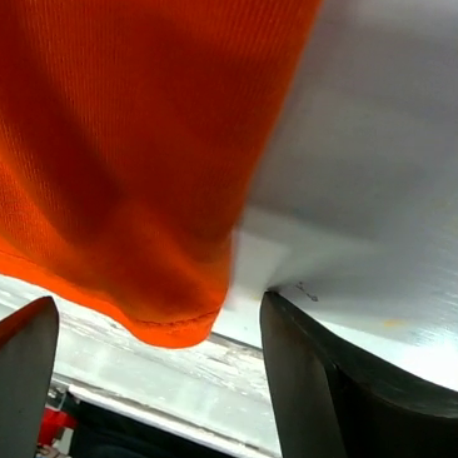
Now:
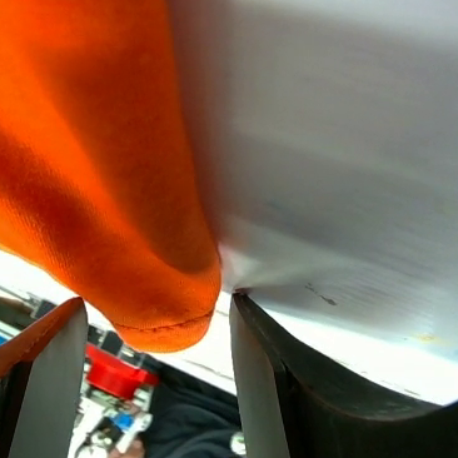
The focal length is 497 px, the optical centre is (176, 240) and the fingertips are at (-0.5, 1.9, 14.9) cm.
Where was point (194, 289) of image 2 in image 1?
[211, 281]
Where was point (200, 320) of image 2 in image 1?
[211, 317]
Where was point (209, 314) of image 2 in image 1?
[217, 311]
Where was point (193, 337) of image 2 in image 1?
[201, 334]
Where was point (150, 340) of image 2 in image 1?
[166, 335]
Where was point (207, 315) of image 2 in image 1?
[215, 312]
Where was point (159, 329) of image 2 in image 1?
[175, 323]
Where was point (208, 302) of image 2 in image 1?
[219, 298]
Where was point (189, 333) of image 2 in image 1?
[199, 329]
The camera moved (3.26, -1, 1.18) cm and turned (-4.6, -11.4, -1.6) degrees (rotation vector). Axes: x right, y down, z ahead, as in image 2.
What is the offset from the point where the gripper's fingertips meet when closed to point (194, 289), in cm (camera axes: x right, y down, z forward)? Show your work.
Match in image 1: (211, 281)
Lens distortion: small
Corrected for the turn = (211, 281) rotated by (4.6, 11.4, 1.6) degrees = (312, 244)
Disparity in x = 312 - 194 = 118 px
Pixels from centre = 312 - 176 = 136 px
Depth = (focal length * move right - pixels from centre * move ahead) / disparity = (497 * 3.26 - 136 * 1.18) / 118 = (1620.22 - 160.48) / 118 = 1459.74 / 118 = 12.4 cm
Right of the camera = (x - centre x) * depth / focal length = (194 - 176) * 12.4 / 497 = 0.4 cm
Down from the camera = (y - centre y) * depth / focal length = (289 - 240) * 12.4 / 497 = 1.2 cm
From the fingertips = (right, down, depth) - fingertips = (0.4, 1.2, 12.4) - (-0.5, 1.9, 14.9) = (0.9, -0.7, -2.5) cm
Would the fingertips close on that exact spot? no
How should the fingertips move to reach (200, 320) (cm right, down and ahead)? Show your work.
Match in image 1: (211, 317)
Lens distortion: small
Corrected for the turn = (211, 317) rotated by (4.6, 11.4, 1.6) degrees = (311, 281)
Disparity in x = 311 - 200 = 111 px
Pixels from centre = 311 - 176 = 135 px
Depth = (focal length * move right - pixels from centre * move ahead) / disparity = (497 * 3.26 - 135 * 1.18) / 111 = (1620.22 - 159.3) / 111 = 1460.92 / 111 = 13.2 cm
Right of the camera = (x - centre x) * depth / focal length = (200 - 176) * 13.2 / 497 = 0.6 cm
Down from the camera = (y - centre y) * depth / focal length = (320 - 240) * 13.2 / 497 = 2.1 cm
From the fingertips = (right, down, depth) - fingertips = (0.6, 2.1, 13.2) - (-0.5, 1.9, 14.9) = (1.1, 0.2, -1.7) cm
Would the fingertips close on that exact spot? maybe
